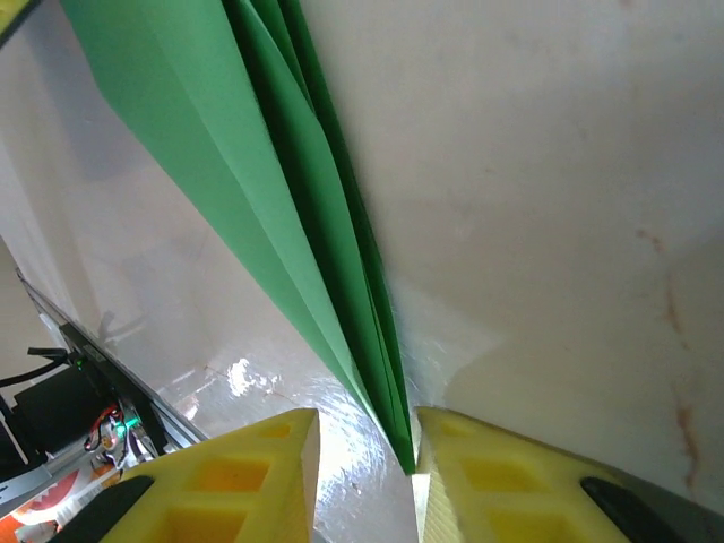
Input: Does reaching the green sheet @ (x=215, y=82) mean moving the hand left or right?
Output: left
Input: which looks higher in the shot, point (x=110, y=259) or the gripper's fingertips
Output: point (x=110, y=259)
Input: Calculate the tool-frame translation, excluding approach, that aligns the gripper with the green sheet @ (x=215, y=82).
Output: 3.0 cm left / 6.7 cm up
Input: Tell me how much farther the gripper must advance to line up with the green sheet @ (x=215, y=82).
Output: about 2.5 cm
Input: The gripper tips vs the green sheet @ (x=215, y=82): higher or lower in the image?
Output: lower
